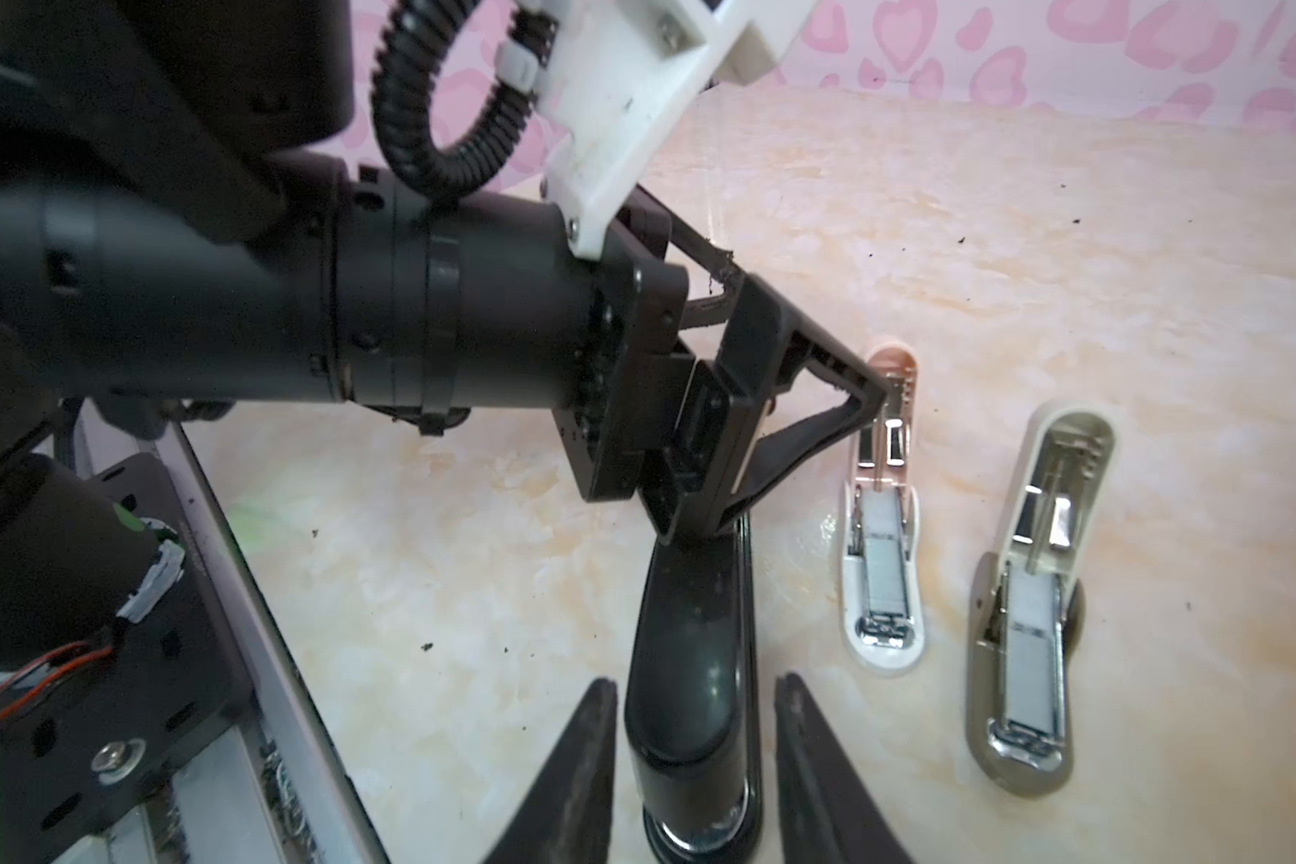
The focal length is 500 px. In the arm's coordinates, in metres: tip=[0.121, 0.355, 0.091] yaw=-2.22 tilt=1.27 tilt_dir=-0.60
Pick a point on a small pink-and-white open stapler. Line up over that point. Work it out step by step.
Small pink-and-white open stapler: pixel (882, 542)
Going straight down, the gripper lands at: (725, 808)
Offset right in the picture ≈ 0.065 m
Offset up in the picture ≈ 0.072 m
Picture right, in the arm's axes = (cos(yaw), sin(yaw)) = (cos(-2.22), sin(-2.22)) = (-0.605, -0.797)
Picture up, in the arm's axes = (-sin(yaw), cos(yaw)) = (0.797, -0.605)
Move = offset right × picture right + offset up × picture up = 0.065 × (-0.605, -0.797) + 0.072 × (0.797, -0.605) = (0.018, -0.095) m
Target = tip + move = (0.121, 0.355) + (0.018, -0.095) = (0.139, 0.260) m
Distance to move = √(0.018² + (-0.095)²) = 0.097 m
Lined up already (within 0.02 m)? 0.097 ≥ 0.02, so no
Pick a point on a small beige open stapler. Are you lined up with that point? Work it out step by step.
Small beige open stapler: pixel (1031, 627)
Going straight down, the gripper lands at: (725, 808)
Offset right in the picture ≈ 0.102 m
Offset up in the picture ≈ 0.039 m
Picture right, in the arm's axes = (cos(yaw), sin(yaw)) = (cos(-2.22), sin(-2.22)) = (-0.605, -0.797)
Picture up, in the arm's axes = (-sin(yaw), cos(yaw)) = (0.797, -0.605)
Move = offset right × picture right + offset up × picture up = 0.102 × (-0.605, -0.797) + 0.039 × (0.797, -0.605) = (-0.031, -0.105) m
Target = tip + move = (0.121, 0.355) + (-0.031, -0.105) = (0.090, 0.250) m
Distance to move = √((-0.031)² + (-0.105)²) = 0.109 m
Lined up (within 0.02 m)? 0.109 ≥ 0.02, so no
